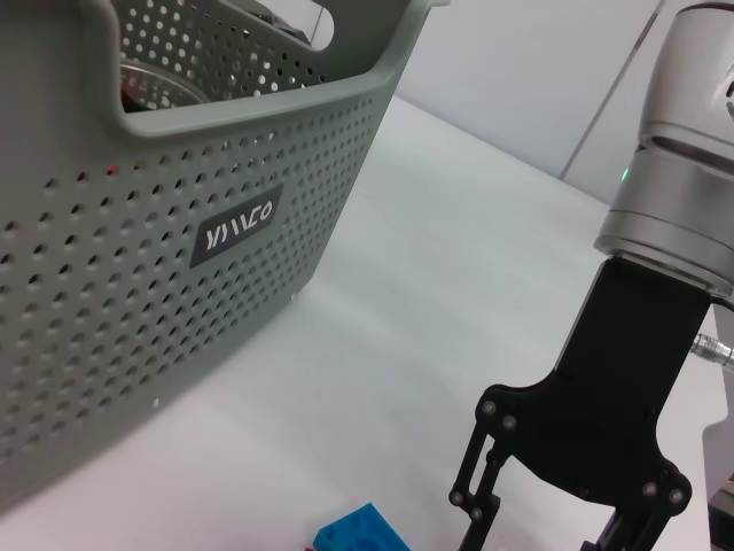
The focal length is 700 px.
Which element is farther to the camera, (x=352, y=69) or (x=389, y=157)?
(x=389, y=157)

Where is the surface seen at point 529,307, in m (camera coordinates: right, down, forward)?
(0.132, 0.021, 0.545)

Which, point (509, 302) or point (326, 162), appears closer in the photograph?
point (326, 162)

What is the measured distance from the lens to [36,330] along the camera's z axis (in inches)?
8.06

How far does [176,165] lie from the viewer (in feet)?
0.715

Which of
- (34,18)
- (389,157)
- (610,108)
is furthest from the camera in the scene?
(610,108)

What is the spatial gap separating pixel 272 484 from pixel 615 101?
65.9 cm

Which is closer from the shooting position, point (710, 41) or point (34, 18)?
point (34, 18)

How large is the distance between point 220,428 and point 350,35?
0.238 m

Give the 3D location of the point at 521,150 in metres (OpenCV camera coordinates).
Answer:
(0.199, -0.159, 0.866)

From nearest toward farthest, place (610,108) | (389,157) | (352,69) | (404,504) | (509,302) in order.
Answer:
(404,504)
(352,69)
(509,302)
(389,157)
(610,108)

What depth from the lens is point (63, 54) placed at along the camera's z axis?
15.4 cm

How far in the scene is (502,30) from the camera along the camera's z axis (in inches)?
32.34

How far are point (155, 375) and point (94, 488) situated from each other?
0.048 m

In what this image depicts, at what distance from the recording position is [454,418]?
1.296 ft

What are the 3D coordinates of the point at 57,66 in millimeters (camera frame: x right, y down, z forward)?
(-66, -47, 155)

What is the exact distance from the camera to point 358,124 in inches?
13.63

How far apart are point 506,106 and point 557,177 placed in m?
0.108

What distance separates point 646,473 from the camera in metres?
0.251

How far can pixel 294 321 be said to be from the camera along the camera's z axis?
1.353ft

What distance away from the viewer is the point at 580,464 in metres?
0.255

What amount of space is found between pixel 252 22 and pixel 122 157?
276mm
